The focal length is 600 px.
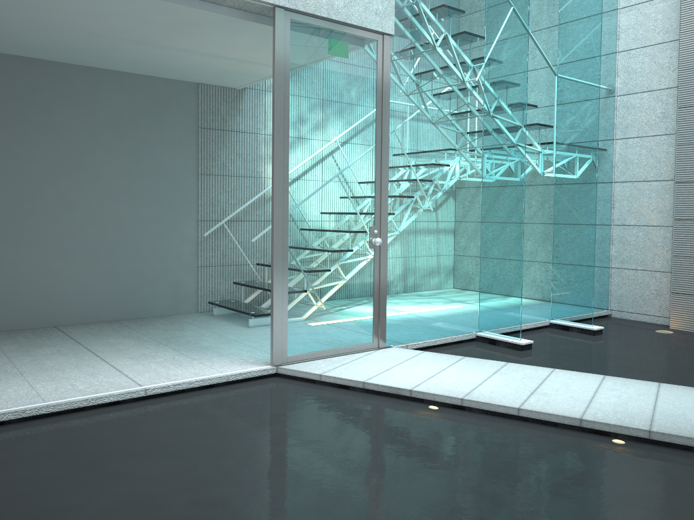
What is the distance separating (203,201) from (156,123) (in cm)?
76

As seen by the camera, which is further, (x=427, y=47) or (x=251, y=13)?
(x=427, y=47)

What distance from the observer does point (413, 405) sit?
296 cm

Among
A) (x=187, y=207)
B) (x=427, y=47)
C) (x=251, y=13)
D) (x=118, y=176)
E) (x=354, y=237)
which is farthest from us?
(x=187, y=207)

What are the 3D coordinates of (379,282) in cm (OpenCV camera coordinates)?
(21, 28, 393)

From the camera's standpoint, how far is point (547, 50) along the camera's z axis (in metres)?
4.95

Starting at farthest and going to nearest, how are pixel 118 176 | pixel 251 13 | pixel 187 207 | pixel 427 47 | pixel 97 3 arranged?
pixel 187 207
pixel 118 176
pixel 427 47
pixel 251 13
pixel 97 3

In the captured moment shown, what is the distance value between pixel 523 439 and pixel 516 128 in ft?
7.91

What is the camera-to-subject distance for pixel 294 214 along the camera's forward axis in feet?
11.5

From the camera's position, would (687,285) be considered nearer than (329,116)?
No

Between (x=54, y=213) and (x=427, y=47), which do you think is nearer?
(x=427, y=47)

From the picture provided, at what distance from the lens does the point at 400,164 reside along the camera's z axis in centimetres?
400

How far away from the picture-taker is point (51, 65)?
449cm

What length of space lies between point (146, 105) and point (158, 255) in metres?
1.25

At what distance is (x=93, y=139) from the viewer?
4.69 meters

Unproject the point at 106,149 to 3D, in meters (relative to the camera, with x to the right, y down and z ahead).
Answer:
(-1.91, -0.71, 4.75)

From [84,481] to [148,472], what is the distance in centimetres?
21

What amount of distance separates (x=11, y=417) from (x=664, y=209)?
514cm

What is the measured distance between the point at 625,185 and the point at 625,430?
3.59 m

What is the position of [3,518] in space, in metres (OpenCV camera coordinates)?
(-1.05, 0.85, 1.83)

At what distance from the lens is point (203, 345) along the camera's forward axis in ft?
13.1

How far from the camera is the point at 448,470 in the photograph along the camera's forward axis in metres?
2.22

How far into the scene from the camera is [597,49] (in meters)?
4.77
